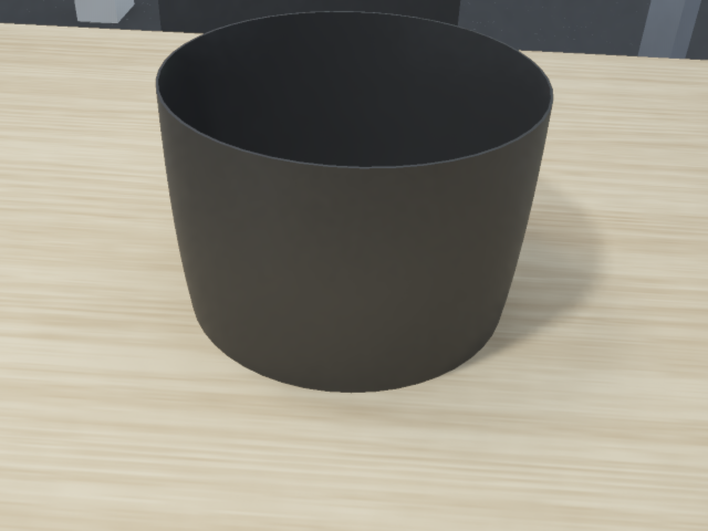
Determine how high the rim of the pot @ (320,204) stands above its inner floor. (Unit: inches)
4
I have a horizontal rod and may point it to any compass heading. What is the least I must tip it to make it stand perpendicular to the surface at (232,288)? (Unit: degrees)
4
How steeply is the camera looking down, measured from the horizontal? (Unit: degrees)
35
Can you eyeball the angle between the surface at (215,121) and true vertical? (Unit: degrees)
2
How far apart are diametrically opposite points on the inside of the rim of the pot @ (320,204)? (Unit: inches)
7
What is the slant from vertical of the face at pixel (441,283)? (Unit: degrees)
2
